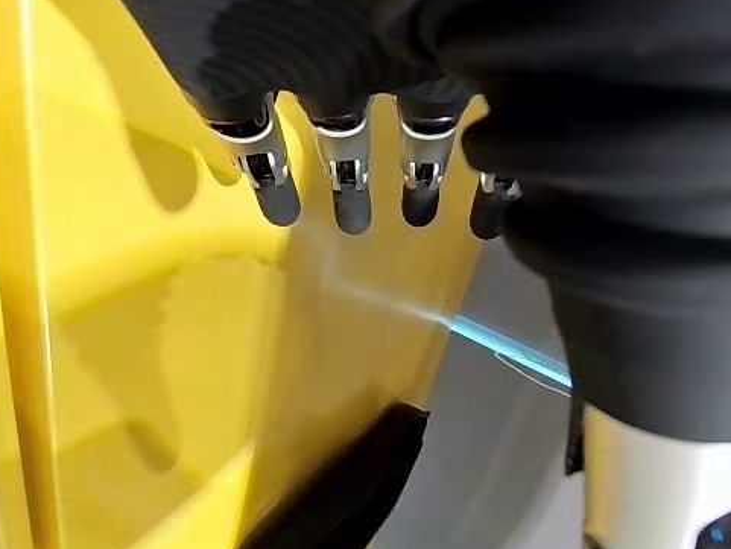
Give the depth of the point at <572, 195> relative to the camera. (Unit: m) 0.057 metres
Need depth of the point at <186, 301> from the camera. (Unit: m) 0.190 metres
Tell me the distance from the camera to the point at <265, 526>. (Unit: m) 0.318 metres
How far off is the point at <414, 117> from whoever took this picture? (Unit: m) 0.141 metres
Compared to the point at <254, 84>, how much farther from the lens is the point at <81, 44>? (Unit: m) 0.023 metres
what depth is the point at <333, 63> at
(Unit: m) 0.090 metres
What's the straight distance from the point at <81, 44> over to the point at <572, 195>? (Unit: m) 0.122 metres
